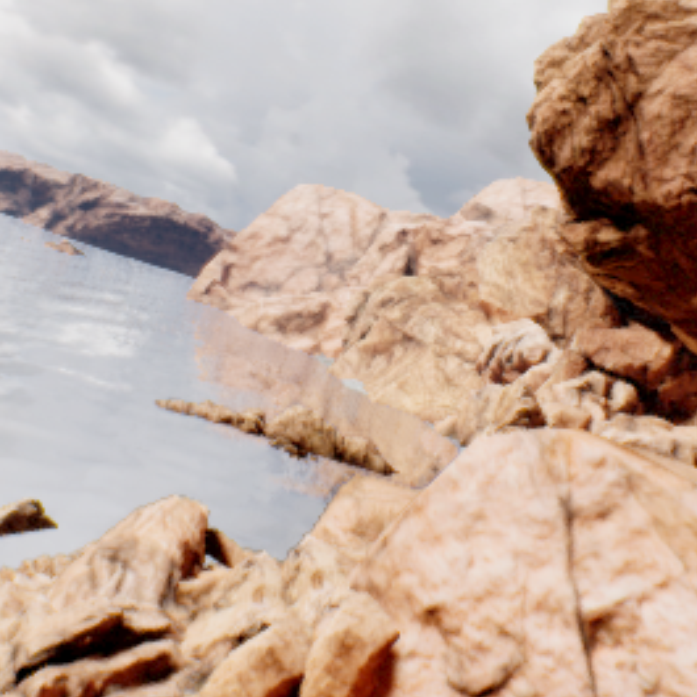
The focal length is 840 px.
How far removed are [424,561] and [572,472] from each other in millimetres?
3092

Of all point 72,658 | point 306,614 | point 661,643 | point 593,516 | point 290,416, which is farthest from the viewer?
point 290,416

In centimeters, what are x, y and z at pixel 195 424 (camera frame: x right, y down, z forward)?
(-1000, 442, 5800)

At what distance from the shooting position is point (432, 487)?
1658 cm

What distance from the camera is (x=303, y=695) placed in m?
16.1

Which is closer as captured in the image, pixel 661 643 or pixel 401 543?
pixel 661 643

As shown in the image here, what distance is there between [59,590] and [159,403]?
136 feet

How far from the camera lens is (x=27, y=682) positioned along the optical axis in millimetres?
15779

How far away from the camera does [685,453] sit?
239 ft

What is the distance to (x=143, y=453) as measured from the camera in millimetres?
47571

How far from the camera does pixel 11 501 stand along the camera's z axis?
35.2m

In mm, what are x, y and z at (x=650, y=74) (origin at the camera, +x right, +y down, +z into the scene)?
(15862, -14341, 41746)

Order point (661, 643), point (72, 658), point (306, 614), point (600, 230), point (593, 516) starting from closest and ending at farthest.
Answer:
point (661, 643) → point (593, 516) → point (72, 658) → point (306, 614) → point (600, 230)

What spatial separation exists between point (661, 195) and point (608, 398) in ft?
138

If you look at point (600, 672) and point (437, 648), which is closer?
point (600, 672)

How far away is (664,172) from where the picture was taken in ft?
133

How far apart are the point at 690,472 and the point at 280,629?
7970mm

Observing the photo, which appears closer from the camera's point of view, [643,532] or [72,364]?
[643,532]

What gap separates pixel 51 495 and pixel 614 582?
91.6ft

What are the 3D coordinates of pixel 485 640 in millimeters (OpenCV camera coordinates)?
(2319, 4670, 15495)

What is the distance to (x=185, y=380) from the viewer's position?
7230 cm

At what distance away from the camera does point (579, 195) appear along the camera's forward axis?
158ft

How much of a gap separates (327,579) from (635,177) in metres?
32.0
